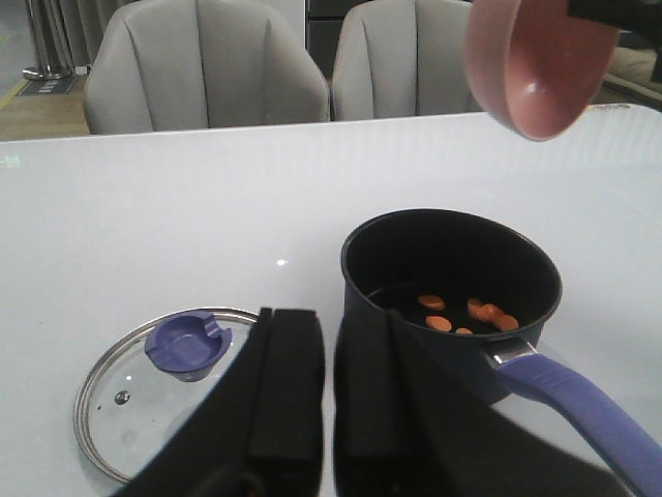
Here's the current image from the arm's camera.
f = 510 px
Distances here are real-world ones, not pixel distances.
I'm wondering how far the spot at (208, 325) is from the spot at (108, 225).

about 11.6 inches

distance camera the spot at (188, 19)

about 42.7 inches

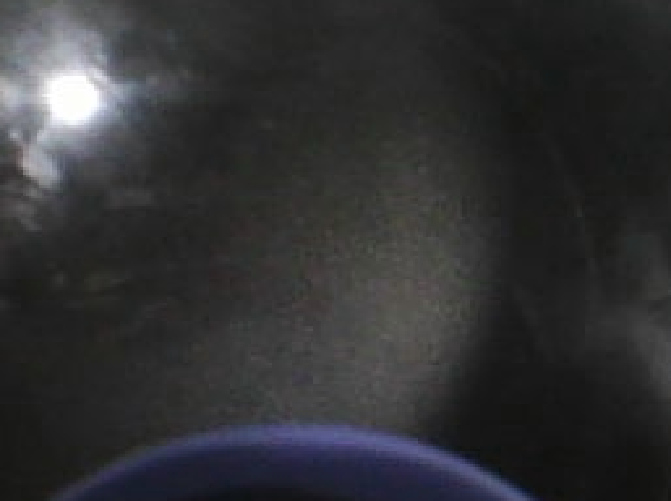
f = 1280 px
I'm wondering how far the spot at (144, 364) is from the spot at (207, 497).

about 4.6 inches

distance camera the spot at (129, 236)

about 8.1 inches

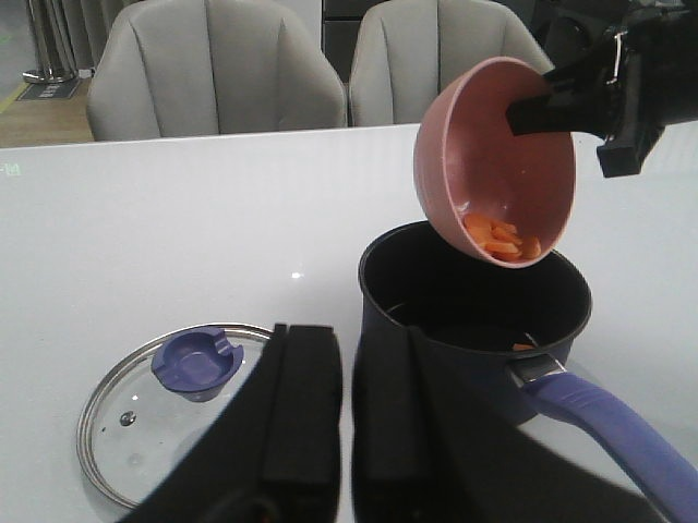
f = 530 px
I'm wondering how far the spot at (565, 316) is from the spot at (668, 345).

about 5.4 inches

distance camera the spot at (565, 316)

about 16.2 inches

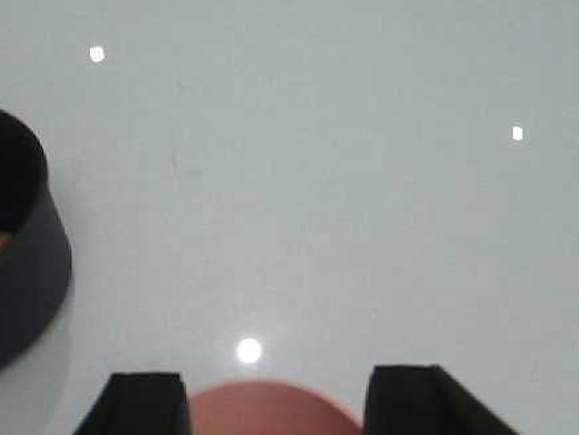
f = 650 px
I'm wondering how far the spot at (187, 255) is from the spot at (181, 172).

about 3.4 inches

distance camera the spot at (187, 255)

about 17.6 inches

